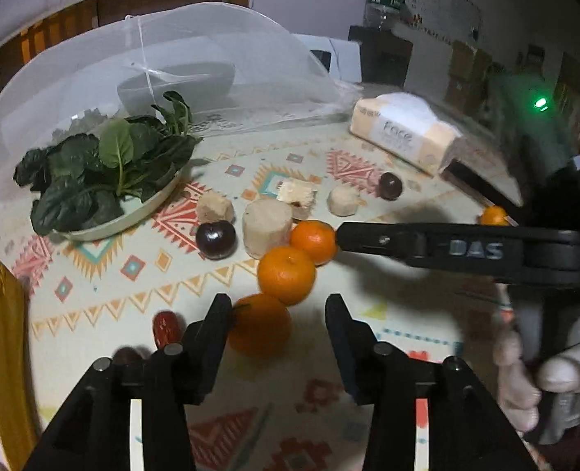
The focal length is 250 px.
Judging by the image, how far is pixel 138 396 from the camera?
0.063 meters

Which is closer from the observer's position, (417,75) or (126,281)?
(126,281)

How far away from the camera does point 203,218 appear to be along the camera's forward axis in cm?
18.4

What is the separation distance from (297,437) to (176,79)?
47.9 cm

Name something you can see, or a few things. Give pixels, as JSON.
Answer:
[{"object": "water dispenser", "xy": [383, 45]}, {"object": "whiteboard", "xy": [441, 8]}]

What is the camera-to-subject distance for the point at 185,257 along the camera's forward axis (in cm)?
17.8

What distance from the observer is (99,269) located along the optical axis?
15.9 cm

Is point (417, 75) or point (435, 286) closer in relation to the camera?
point (435, 286)

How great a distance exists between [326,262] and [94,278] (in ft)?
0.605

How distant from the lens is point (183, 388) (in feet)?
0.213

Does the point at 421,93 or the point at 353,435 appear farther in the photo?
the point at 421,93

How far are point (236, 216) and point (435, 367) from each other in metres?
0.183

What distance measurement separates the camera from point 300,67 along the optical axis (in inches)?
12.59

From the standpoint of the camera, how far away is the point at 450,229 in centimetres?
8.1

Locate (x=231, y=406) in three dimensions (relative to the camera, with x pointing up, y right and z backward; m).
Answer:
(-0.094, -0.031, -0.113)

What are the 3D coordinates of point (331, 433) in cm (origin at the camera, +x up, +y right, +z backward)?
(-10.9, 2.4, -10.6)

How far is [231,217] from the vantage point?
19.1cm
